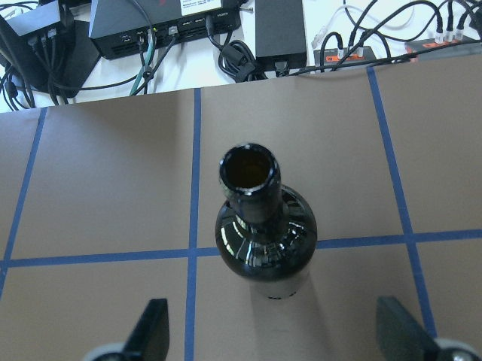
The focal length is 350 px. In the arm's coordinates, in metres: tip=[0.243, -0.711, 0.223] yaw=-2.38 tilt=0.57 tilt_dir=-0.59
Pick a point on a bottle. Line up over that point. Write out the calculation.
Bottle: at (265, 223)
Where the gripper would land: (286, 329)
Gap right in the image ≈ -0.003 m
Gap up in the image ≈ 0.047 m
Image right, in the arm's axes = (cos(yaw), sin(yaw)) = (cos(-2.38), sin(-2.38)) = (-0.724, -0.690)
Image up, in the arm's axes = (-sin(yaw), cos(yaw)) = (0.690, -0.724)
Move = gap right × image right + gap up × image up = -0.003 × (-0.724, -0.690) + 0.047 × (0.690, -0.724) = (0.035, -0.032) m
New position = tip + move = (0.243, -0.711) + (0.035, -0.032) = (0.278, -0.743) m
Length of the move = √(0.035² + (-0.032)²) = 0.047 m
Lined up already (within 0.02 m)? 0.047 ≥ 0.02, so no
